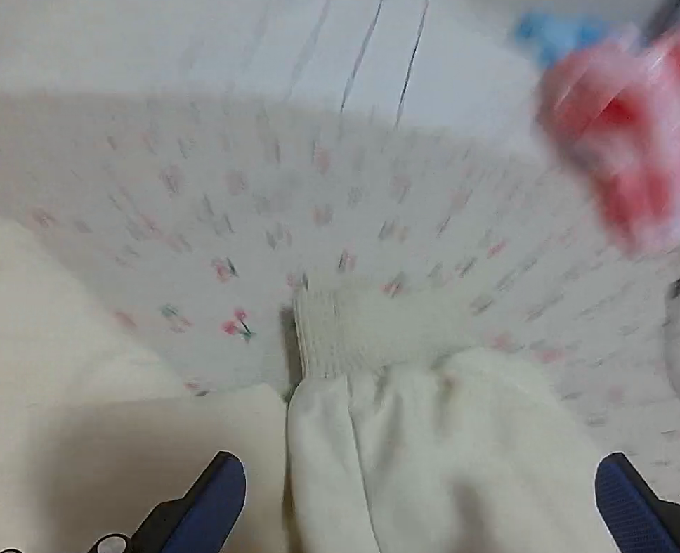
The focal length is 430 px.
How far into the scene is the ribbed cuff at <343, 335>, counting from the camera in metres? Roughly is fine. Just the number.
0.22
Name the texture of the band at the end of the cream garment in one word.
Ribbed
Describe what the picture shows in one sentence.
A cream-coloured garment with a ribbed end lies on a white cloth with small red and green prints, with dark gripper fingers at the bottom and a blurry red and white item at the upper right.
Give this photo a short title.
Pale garment between gripper fingers
